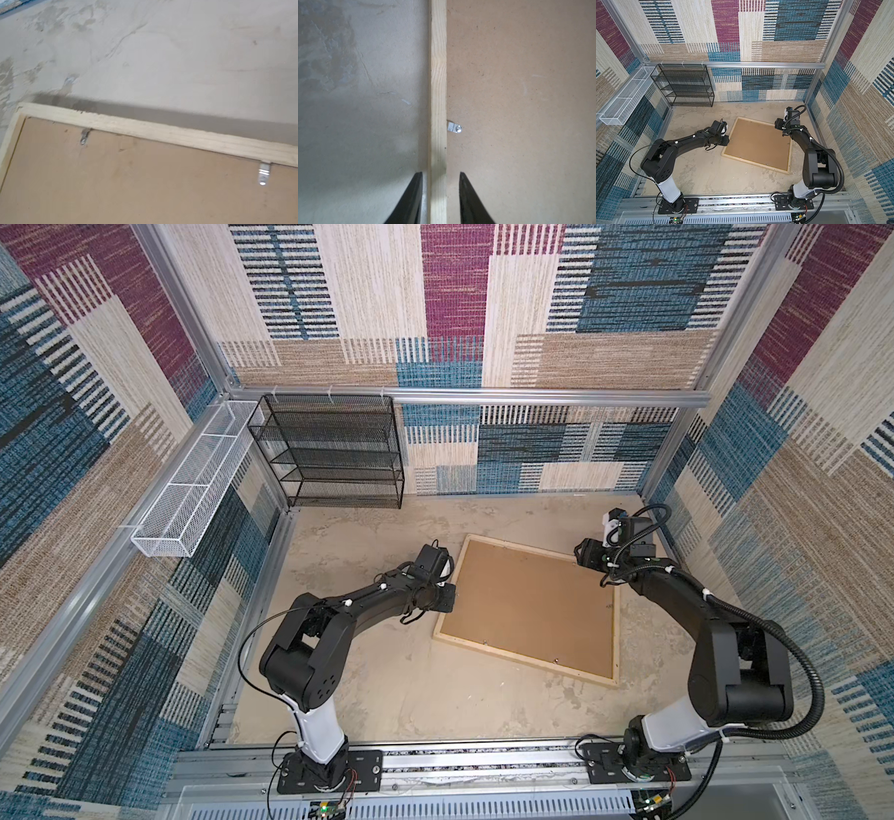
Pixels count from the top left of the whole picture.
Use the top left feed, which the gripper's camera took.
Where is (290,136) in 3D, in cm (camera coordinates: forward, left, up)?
(18.4, -11.7, -1.9)

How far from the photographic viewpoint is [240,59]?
230 millimetres

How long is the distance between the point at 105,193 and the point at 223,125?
0.462 ft

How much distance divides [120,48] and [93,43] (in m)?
0.045

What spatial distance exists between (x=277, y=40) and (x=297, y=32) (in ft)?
0.064

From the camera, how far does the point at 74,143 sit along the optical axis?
0.324 metres

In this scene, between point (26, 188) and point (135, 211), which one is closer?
point (135, 211)

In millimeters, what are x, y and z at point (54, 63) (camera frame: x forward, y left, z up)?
(388, 119, 60)

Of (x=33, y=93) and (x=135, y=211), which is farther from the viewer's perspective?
(x=33, y=93)

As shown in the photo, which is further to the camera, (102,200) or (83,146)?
(83,146)

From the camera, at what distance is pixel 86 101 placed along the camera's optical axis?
334mm

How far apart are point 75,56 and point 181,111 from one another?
7.17 inches

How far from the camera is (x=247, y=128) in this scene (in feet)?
0.681

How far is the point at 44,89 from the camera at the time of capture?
0.383 metres

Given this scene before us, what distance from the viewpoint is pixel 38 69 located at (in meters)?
0.405

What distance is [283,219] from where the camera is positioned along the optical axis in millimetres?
173

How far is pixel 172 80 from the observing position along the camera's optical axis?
0.884 ft

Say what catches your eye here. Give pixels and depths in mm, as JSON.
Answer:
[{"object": "backing board", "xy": [219, 201], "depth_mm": 207}]
